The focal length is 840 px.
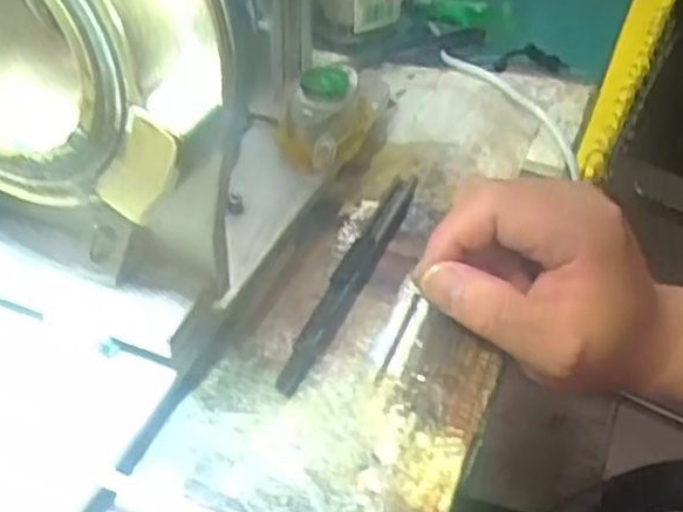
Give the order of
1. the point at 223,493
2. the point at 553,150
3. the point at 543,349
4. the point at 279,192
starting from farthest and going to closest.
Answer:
the point at 553,150 → the point at 279,192 → the point at 543,349 → the point at 223,493

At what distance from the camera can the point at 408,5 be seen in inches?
20.91

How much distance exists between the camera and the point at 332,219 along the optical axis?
1.317ft

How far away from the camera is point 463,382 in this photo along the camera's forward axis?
0.332 meters

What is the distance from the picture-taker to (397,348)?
1.137 ft

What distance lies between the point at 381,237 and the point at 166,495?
0.162 meters

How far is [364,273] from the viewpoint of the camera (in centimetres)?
37.3

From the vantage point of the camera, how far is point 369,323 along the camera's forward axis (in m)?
0.356

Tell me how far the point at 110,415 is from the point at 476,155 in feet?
0.764

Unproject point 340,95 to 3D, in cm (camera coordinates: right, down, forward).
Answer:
(-0.1, -7.6, 40.2)

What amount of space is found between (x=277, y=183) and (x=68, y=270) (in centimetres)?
11.1

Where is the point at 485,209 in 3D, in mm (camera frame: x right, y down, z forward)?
(55, -18, 321)

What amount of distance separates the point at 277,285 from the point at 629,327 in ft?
0.481

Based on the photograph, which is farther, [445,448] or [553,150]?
[553,150]

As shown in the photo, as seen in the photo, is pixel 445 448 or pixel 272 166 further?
pixel 272 166

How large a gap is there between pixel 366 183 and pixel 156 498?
20.1 cm

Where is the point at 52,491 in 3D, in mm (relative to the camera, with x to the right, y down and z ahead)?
(-98, 80, 284)

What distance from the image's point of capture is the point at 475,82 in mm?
486

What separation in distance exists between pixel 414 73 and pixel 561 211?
203mm

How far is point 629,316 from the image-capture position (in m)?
0.326

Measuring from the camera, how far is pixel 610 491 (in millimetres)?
495

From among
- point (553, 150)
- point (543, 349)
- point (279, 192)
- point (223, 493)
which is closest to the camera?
point (223, 493)

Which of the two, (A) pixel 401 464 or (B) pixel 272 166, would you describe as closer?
(A) pixel 401 464
